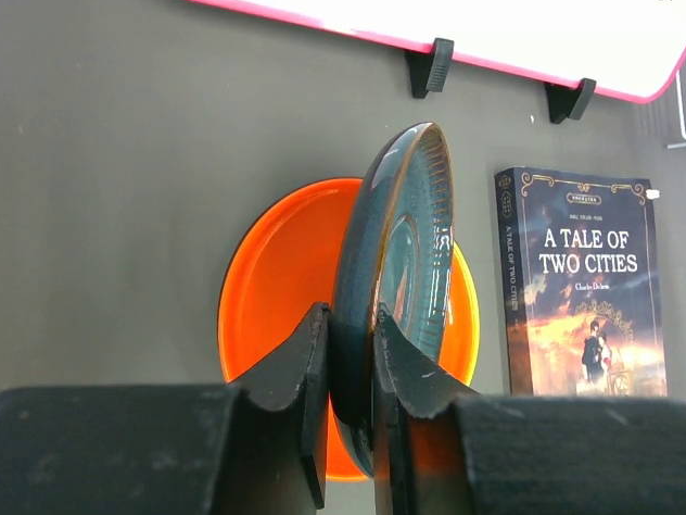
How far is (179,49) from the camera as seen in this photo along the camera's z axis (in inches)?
8.76

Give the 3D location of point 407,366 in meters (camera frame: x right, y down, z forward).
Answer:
(0.013, 0.023, 0.088)

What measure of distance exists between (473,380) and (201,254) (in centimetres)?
19.4

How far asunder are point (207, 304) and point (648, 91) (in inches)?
15.65

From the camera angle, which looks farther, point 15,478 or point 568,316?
point 568,316

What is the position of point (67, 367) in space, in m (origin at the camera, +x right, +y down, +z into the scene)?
(-0.121, 0.048, 0.186)

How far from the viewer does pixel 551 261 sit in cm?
30.3

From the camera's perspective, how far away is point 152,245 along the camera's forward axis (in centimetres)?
20.7

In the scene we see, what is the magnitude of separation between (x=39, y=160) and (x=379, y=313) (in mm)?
170

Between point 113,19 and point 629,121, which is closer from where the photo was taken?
point 113,19

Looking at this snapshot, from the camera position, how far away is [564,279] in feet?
1.006

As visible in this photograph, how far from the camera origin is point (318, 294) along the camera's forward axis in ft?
0.763

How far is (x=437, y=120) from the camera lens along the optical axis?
0.297m

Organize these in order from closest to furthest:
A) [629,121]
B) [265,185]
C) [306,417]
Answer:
[306,417], [265,185], [629,121]

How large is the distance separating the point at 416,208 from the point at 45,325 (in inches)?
6.83

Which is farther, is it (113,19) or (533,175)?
(533,175)

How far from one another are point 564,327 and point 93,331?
29.4cm

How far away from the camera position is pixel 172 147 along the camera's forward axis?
21.6 cm

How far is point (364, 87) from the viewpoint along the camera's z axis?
10.71 inches

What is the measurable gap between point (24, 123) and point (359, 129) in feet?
0.567

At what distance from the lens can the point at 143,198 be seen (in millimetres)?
207

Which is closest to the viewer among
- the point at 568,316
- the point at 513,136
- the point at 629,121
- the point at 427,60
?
the point at 427,60

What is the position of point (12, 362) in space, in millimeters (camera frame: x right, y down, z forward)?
(-139, 44, 177)
